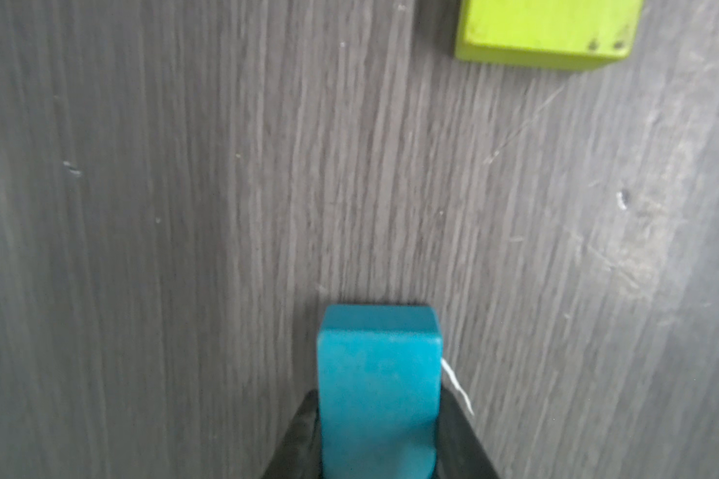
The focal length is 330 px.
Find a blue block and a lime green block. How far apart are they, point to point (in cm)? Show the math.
Blue block: pixel (379, 353), depth ≈ 7.2 cm
Lime green block: pixel (551, 1), depth ≈ 5.6 cm
Gap across the image ≈ 6.9 cm
Depth gap = 7.2 − 5.6 = 1.6 cm
Straight-line distance = √(gap across the image² + depth gap²) = √(6.9² + 1.6²) = 7.1 cm
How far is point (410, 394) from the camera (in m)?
0.074
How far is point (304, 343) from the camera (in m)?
0.092
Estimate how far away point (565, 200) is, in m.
0.075
